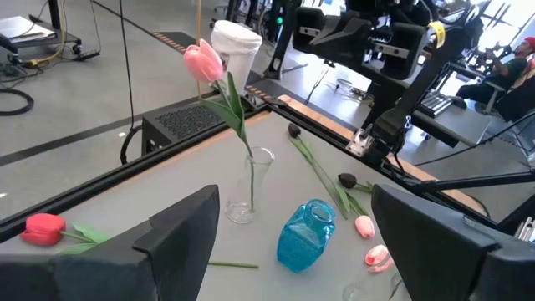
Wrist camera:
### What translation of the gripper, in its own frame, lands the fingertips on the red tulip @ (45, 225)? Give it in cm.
It's 31.2 centimetres to the left, 15.8 centimetres down and 20.8 centimetres forward in the gripper's frame.

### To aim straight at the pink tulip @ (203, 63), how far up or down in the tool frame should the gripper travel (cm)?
About 4.8 centimetres up.

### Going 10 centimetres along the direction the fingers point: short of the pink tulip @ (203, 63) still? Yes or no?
yes

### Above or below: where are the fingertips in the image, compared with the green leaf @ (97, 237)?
The fingertips appear above the green leaf @ (97, 237) in the image.

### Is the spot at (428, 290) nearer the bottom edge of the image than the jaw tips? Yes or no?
Yes.

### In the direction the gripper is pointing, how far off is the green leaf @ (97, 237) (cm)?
Close to 22.4 centimetres.

